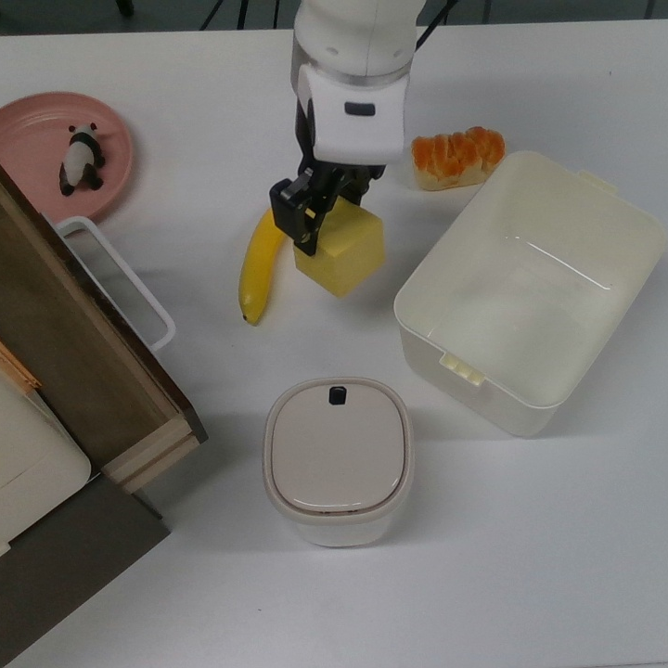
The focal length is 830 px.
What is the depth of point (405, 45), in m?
0.57
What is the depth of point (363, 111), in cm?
57.7
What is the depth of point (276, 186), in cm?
66.5
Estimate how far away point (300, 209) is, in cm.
67.4
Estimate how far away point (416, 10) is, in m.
0.55
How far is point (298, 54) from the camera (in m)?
0.59
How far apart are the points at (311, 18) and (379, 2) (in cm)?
5.8
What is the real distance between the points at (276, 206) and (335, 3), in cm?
19.9
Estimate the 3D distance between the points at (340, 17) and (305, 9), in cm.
4.0
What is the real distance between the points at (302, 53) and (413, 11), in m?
0.09
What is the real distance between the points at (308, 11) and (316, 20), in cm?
1.1
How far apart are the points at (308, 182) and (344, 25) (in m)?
0.16
